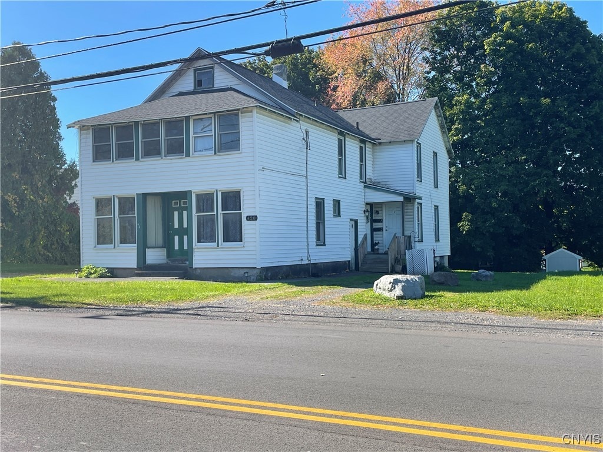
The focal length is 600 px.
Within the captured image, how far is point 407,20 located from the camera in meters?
41.3

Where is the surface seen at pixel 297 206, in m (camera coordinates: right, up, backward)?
(-0.17, 0.76, -23.19)

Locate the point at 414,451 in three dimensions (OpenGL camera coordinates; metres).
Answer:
(0.92, -1.82, -4.89)

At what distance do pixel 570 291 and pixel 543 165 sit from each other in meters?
19.7

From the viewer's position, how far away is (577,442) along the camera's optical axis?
5059 mm

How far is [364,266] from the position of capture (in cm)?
2709

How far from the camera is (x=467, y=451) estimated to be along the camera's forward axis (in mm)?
4871

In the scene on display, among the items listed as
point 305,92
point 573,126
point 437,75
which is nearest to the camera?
point 573,126

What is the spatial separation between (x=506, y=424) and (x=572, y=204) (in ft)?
107

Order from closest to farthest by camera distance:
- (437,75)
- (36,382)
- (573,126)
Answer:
(36,382), (573,126), (437,75)

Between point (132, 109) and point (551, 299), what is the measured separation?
1700 cm

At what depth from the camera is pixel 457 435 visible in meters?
5.25

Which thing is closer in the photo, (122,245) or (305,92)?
(122,245)

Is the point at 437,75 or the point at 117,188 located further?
the point at 437,75

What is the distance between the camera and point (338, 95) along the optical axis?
148 feet

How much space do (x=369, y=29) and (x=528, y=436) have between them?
39.8m

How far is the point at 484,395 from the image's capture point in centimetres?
644

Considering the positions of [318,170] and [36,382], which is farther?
[318,170]

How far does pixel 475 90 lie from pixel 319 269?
59.9ft

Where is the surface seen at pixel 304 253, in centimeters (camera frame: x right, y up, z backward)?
(13, -109, -2345)

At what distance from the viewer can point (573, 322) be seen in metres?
11.5

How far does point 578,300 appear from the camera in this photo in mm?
13758

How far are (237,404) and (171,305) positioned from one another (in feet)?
30.6
